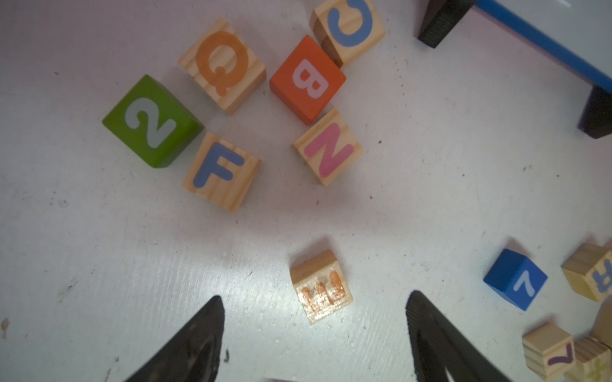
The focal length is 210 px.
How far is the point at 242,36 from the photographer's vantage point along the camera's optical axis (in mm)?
118

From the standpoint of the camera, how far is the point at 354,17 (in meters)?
0.114

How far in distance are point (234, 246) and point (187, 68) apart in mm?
92

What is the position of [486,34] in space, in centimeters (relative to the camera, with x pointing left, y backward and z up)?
(-12.0, -14.3, 9.6)

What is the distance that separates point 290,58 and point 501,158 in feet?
0.535

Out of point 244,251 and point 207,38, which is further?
point 244,251

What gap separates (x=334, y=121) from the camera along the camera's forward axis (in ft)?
0.387

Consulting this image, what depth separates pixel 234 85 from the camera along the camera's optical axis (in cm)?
10.7

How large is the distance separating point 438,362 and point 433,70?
0.149 metres

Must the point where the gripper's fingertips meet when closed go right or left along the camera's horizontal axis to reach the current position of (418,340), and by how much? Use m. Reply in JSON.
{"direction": "right", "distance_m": 0.044}

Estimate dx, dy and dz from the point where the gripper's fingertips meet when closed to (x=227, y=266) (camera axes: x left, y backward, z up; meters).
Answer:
(0.049, -0.036, 0.005)

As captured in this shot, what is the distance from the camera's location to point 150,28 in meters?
0.110

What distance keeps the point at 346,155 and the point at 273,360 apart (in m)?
0.135

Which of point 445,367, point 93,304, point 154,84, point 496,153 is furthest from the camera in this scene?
point 496,153

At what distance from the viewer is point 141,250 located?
0.398 feet

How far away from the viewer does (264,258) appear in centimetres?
13.4

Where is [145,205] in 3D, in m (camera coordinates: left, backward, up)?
(0.090, -0.119, -0.009)

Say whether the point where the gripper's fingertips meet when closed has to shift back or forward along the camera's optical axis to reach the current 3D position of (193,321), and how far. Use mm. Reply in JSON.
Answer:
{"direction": "back", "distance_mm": 17}

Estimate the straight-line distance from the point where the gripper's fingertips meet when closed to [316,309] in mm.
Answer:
39

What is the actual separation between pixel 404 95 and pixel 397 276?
11.6 cm

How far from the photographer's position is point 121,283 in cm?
12.2

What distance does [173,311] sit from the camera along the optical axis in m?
0.128

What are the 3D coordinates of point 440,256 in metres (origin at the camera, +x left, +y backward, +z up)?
(-0.098, -0.157, -0.048)

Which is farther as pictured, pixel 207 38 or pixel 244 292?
pixel 244 292

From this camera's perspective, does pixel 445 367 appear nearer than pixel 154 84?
Yes

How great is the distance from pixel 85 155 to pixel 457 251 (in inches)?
9.44

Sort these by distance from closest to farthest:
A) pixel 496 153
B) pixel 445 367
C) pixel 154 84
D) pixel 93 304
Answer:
pixel 445 367, pixel 154 84, pixel 93 304, pixel 496 153
